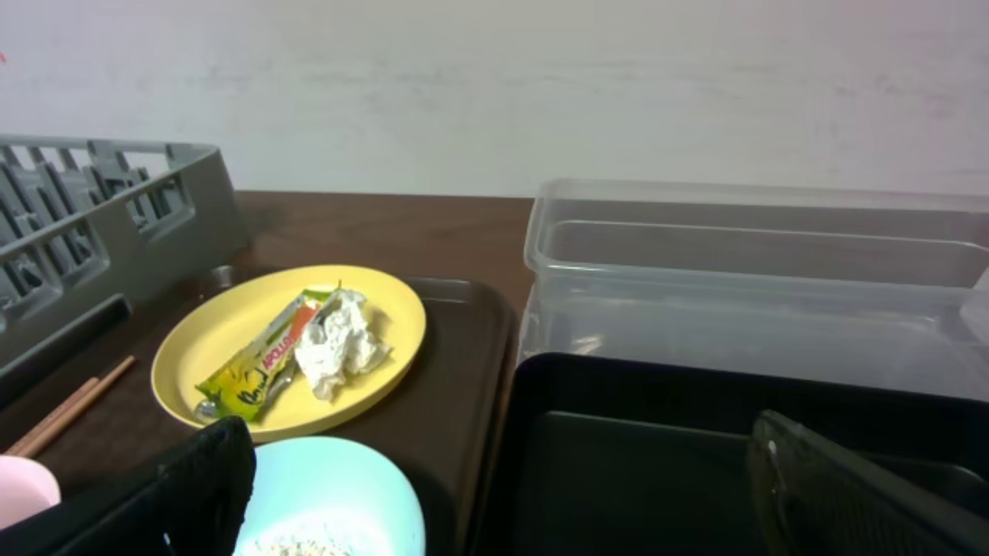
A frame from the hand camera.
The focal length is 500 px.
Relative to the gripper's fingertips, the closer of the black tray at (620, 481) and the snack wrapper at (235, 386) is the black tray.
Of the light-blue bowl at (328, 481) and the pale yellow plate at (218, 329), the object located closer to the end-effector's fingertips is the light-blue bowl.
